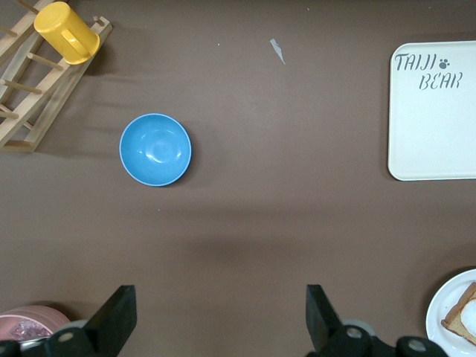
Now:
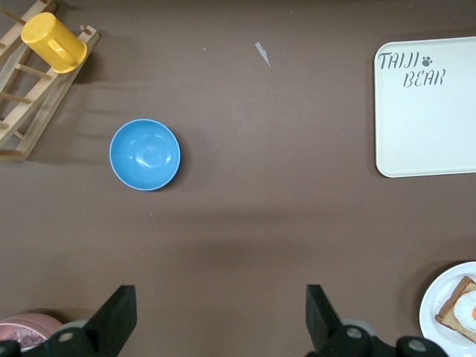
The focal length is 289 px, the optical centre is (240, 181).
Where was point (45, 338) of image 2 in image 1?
[49, 330]
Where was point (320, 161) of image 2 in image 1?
[331, 161]
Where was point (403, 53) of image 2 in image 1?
[420, 55]
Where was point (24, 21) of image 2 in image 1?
[36, 10]
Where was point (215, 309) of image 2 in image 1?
[220, 307]
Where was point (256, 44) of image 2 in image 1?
[271, 40]
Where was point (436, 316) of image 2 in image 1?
[443, 321]
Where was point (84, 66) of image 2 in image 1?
[95, 58]
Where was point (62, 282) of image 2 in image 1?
[67, 276]
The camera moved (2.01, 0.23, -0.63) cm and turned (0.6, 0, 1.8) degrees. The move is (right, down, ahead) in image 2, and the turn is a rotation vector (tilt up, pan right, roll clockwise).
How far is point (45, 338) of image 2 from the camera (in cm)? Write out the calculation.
Match in image 1: (49, 330)
Lens distortion: small
Corrected for the turn = (49, 330) rotated by (-0.6, 0, -1.8) degrees = (53, 340)
Parallax in x = 53 - 45 = 8 px, too small to triangulate
Depth by eye ≈ 54.1 cm
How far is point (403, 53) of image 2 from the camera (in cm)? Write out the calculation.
Match in image 1: (420, 55)
Lens distortion: small
Corrected for the turn = (420, 55) rotated by (-0.6, 0, -1.8) degrees = (415, 53)
Parallax in x = 415 - 403 = 12 px
Pixels from centre = 415 - 240 = 175 px
Depth = (focal length × move right - pixels from centre × move ahead) / parallax = (289 × 2.01 - 175 × (-0.63)) / 12 = (580.89 - (-110.25)) / 12 = 691.14 / 12 = 57.6 cm
